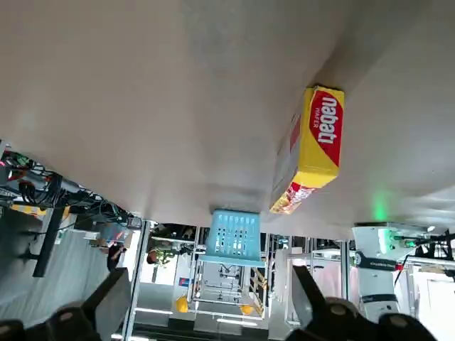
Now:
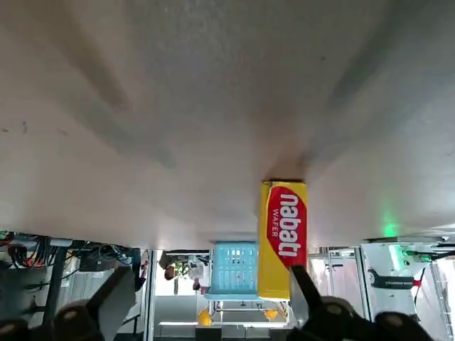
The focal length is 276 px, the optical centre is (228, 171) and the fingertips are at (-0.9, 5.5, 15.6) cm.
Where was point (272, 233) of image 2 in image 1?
[313, 125]
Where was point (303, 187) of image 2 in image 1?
[342, 95]
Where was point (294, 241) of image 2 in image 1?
[331, 132]
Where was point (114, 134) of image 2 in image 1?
out of view
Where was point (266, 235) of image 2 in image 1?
[308, 126]
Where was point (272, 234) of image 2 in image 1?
[313, 125]
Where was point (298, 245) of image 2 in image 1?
[334, 135]
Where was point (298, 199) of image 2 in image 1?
[337, 102]
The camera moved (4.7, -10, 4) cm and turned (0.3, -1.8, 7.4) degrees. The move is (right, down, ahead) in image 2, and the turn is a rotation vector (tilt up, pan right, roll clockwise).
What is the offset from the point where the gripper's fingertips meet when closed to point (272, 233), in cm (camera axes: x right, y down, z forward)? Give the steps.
In image 1: (313, 125)
Lens distortion: small
Corrected for the turn = (313, 125) rotated by (-0.3, 1.8, -7.4) degrees = (316, 115)
Disparity in y = 115 − 233 = -118 px
Pixels from centre = 115 − 171 = -56 px
Depth = (focal length × move down − pixels from centre × move ahead) ÷ disparity = (276 × (-10) − (-56) × 4) ÷ (-118) = (-2760 − (-224)) ÷ (-118) = -2536 ÷ (-118) = 21.5 cm
Right of the camera = (x − centre x) × depth ÷ focal length = (272 − 228) × 21.5 ÷ 276 = 3.4 cm
Down from the camera = (y − centre y) × depth ÷ focal length = (233 − 171) × 21.5 ÷ 276 = 4.8 cm
Offset = (right, down, depth) − fingertips = (3.4, 4.8, 21.5) − (-0.9, 5.5, 15.6) = (4.3, -0.7, 5.9) cm
Would the fingertips close on that exact spot? no
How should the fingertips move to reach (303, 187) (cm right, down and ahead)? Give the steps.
In image 1: (342, 95)
Lens distortion: small
Corrected for the turn = (342, 95) rotated by (-0.3, 1.8, -7.4) degrees = (341, 81)
Disparity in y = 81 − 187 = -106 px
Pixels from centre = 81 − 171 = -90 px
Depth = (focal length × move down − pixels from centre × move ahead) ÷ disparity = (276 × (-10) − (-90) × 4) ÷ (-106) = (-2760 − (-360)) ÷ (-106) = -2400 ÷ (-106) = 22.6 cm
Right of the camera = (x − centre x) × depth ÷ focal length = (303 − 228) × 22.6 ÷ 276 = 6.1 cm
Down from the camera = (y − centre y) × depth ÷ focal length = (187 − 171) × 22.6 ÷ 276 = 1.3 cm
Offset = (right, down, depth) − fingertips = (6.1, 1.3, 22.6) − (-0.9, 5.5, 15.6) = (7.0, -4.2, 7.0) cm
Would the fingertips close on that exact spot? no
